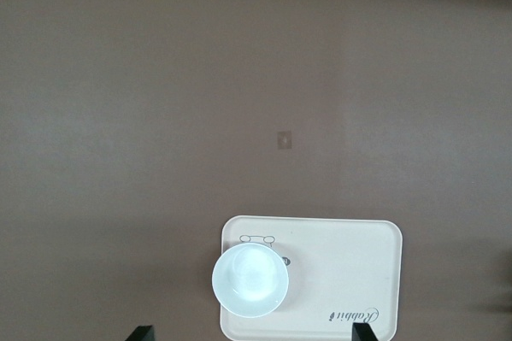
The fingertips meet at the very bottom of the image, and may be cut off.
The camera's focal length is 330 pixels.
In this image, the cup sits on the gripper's left.
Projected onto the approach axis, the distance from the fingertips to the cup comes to 38.4cm.
